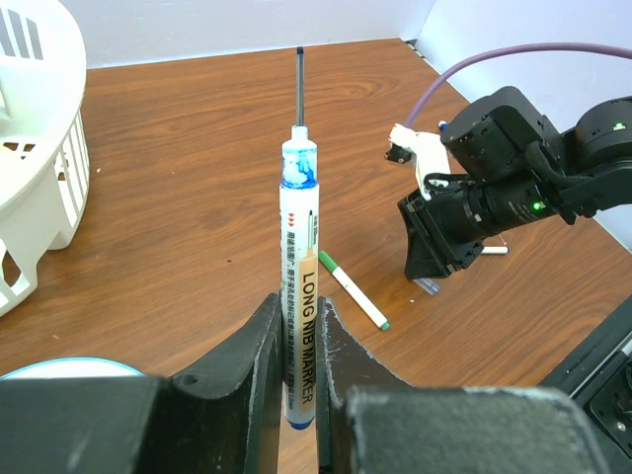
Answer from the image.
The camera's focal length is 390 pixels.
How far does the spot at pixel (52, 157) lie from the point of view of this shot?
Answer: The spot at pixel (52, 157) appears at a camera distance of 29.7 centimetres.
For the spot at pixel (255, 363) and the spot at pixel (415, 92), which is farther from the camera?
Answer: Of the spot at pixel (255, 363) and the spot at pixel (415, 92), the one with the larger depth is the spot at pixel (415, 92).
Estimate, in the real 3D scene, the distance from the spot at pixel (415, 92) to the spot at pixel (31, 16).
Answer: The spot at pixel (415, 92) and the spot at pixel (31, 16) sit about 62.3 centimetres from each other.
Which sits in front relative to the camera, the spot at pixel (171, 72) or the spot at pixel (31, 16)?
Answer: The spot at pixel (171, 72) and the spot at pixel (31, 16) differ in depth, and the closer of them is the spot at pixel (31, 16).
How far is the spot at pixel (114, 84) from where the picture was taken?
Answer: Measured from the camera, the spot at pixel (114, 84) is 57.3 centimetres away.
Camera-to-spot at pixel (130, 346) range?
Answer: The range from the camera to the spot at pixel (130, 346) is 37.3 centimetres.
